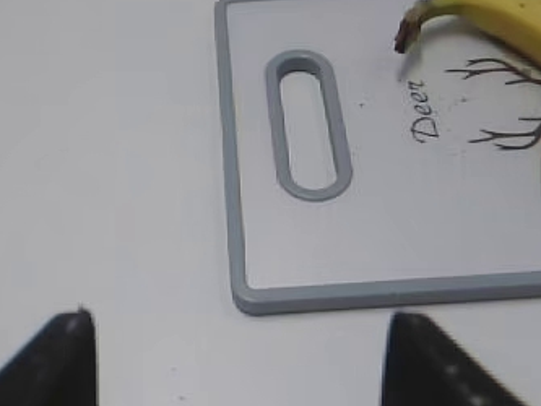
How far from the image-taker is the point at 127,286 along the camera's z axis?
0.387m

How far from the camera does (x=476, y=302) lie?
1.247ft

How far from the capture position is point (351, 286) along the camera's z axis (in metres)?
0.378

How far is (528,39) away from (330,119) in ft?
0.388

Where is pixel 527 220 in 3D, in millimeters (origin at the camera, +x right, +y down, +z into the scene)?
(124, 8, 399)

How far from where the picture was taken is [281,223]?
400 millimetres

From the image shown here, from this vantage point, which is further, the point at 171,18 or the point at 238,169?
the point at 171,18

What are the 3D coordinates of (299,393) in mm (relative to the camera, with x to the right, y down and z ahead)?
(12, 83, 355)

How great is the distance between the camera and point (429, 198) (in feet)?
1.337

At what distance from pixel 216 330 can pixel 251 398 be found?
3.6 cm

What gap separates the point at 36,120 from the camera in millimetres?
454

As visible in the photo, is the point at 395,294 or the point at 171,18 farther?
the point at 171,18

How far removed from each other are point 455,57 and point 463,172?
3.38 inches

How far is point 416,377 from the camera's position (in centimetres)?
10.3

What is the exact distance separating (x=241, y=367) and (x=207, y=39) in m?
0.220

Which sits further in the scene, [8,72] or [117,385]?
[8,72]

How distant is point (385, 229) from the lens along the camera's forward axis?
39.7 centimetres
